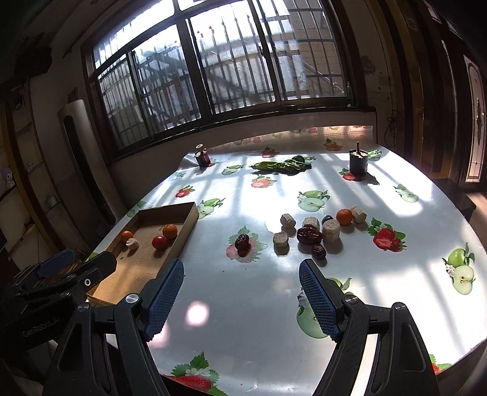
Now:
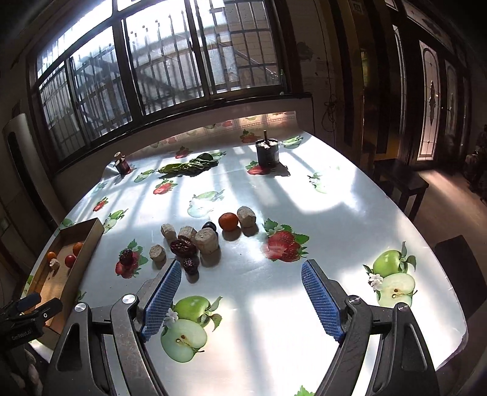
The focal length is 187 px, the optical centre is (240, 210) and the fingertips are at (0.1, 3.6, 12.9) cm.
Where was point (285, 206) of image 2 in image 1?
[383, 209]
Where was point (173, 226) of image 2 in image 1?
[292, 217]
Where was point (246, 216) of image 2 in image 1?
[360, 213]
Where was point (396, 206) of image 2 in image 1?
[462, 215]
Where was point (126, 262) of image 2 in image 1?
[242, 246]
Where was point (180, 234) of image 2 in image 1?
[306, 223]
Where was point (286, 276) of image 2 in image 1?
[396, 262]
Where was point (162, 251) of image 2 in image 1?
[287, 238]
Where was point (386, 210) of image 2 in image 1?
[455, 218]
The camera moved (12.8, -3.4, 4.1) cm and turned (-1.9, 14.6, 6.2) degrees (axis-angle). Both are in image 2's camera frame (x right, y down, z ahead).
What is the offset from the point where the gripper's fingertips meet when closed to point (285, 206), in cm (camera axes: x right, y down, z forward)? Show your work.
Same point in image 1: (383, 209)
Lens distortion: too large to triangulate
Estimated depth ≈ 33.0 cm
Right of the camera ≈ 8.1 cm
Down from the camera ≈ -0.8 cm
Offset = (right, down, depth) − fingertips = (8.1, -0.8, 33.0) − (0.1, 3.6, 12.9) = (8.0, -4.4, 20.1) cm
Would the fingertips close on that exact spot? no
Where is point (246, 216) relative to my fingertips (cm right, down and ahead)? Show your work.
Same point in image 1: (360, 213)
Lens distortion: too large to triangulate
Estimated depth ≈ 29.1 cm
Right of the camera = (x − centre x) × depth ÷ focal length = (246 − 240) × 29.1 ÷ 187 = 0.9 cm
Down from the camera = (y − centre y) × depth ÷ focal length = (216 − 210) × 29.1 ÷ 187 = 0.9 cm
Offset = (right, down, depth) − fingertips = (0.9, 0.9, 29.1) − (0.1, 3.6, 12.9) = (0.8, -2.7, 16.2) cm
Would the fingertips close on that exact spot? no
